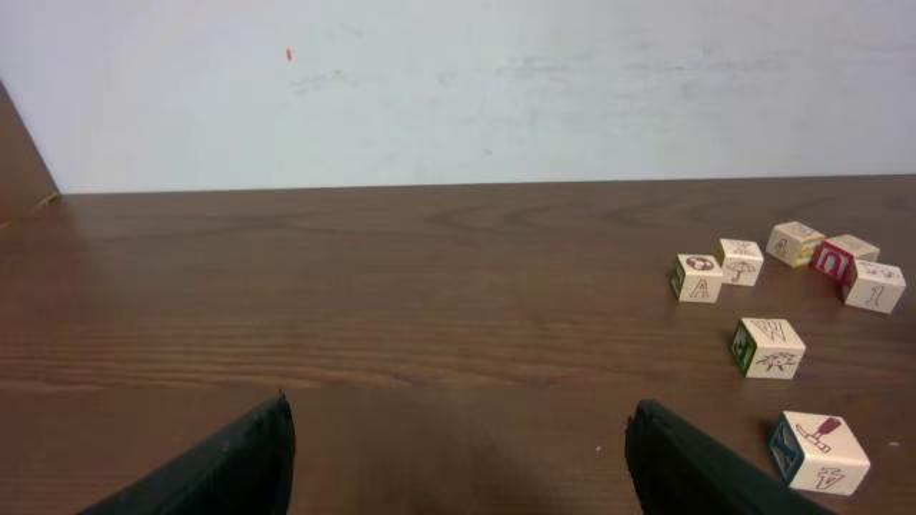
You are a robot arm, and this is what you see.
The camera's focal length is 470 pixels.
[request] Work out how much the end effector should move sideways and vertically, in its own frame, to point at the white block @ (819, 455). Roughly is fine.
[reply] right 0.18 m, down 0.12 m
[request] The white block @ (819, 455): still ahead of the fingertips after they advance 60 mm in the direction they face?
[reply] yes
